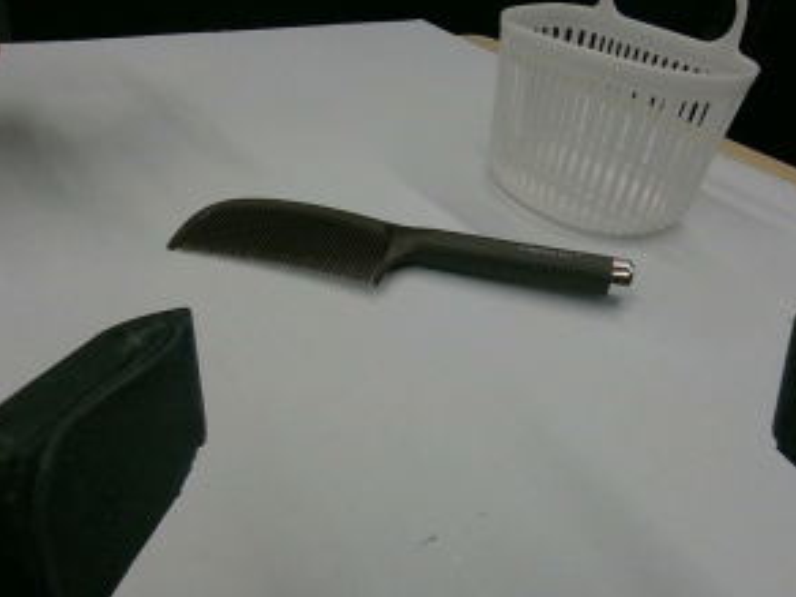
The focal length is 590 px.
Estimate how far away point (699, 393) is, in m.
0.240
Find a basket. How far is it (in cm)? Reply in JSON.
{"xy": [620, 94], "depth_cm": 27.9}
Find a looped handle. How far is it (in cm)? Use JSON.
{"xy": [726, 42], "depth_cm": 31.3}
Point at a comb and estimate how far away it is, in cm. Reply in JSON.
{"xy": [328, 241], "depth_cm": 28.8}
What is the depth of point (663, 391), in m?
0.239
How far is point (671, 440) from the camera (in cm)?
21.9
